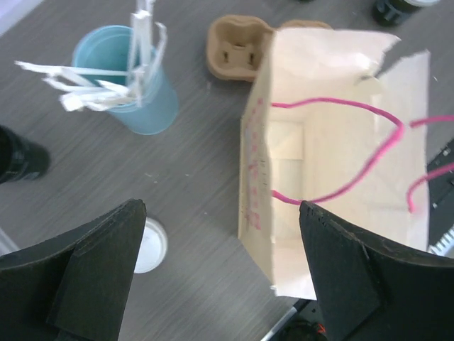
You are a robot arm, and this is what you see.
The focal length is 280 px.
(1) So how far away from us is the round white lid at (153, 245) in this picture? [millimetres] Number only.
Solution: 445
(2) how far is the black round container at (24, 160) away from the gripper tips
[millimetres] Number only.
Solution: 384
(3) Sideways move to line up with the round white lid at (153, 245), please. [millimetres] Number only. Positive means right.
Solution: -114
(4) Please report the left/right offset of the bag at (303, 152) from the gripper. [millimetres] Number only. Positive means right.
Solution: 134
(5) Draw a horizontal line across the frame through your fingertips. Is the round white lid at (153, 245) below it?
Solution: yes
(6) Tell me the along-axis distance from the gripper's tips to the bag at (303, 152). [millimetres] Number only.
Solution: 247
